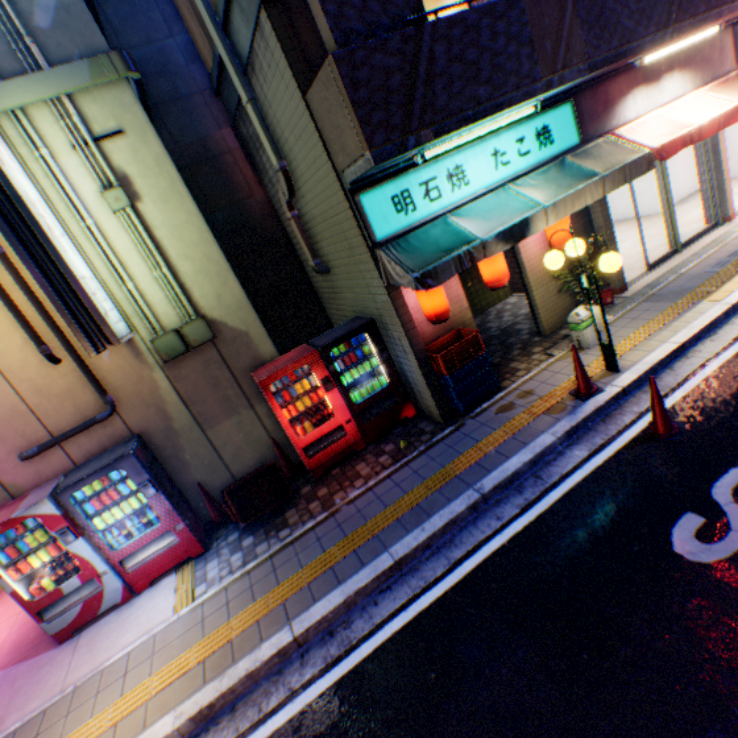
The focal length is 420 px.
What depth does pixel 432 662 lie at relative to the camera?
160 inches

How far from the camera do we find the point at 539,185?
6.97m

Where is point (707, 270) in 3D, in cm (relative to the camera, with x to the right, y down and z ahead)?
(687, -199, 822)

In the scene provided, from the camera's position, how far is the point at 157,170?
6.74 metres

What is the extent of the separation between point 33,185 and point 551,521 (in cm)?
800

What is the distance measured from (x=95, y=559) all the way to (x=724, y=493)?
821cm

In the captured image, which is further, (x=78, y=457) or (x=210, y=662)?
(x=78, y=457)

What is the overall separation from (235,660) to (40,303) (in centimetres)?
555

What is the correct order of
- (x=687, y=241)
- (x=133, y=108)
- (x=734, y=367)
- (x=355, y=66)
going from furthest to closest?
(x=687, y=241), (x=133, y=108), (x=734, y=367), (x=355, y=66)

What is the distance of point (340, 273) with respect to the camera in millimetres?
8129

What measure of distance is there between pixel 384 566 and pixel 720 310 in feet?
22.4

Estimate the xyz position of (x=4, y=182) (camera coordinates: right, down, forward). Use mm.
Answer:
(-4044, -2081, 4852)

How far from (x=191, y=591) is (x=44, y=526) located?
7.82 ft

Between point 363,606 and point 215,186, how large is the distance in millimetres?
8707

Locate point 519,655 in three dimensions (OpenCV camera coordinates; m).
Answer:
(1.36, 2.57, 3.77)

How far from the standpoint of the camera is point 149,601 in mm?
6575

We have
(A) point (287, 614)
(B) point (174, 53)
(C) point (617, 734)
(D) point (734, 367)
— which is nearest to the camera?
(C) point (617, 734)

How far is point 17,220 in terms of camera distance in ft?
16.4

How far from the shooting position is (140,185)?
669cm

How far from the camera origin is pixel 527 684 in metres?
3.55

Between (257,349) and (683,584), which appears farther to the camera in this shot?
(257,349)

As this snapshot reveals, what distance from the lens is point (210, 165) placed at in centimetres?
924

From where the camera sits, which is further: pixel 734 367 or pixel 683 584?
pixel 734 367
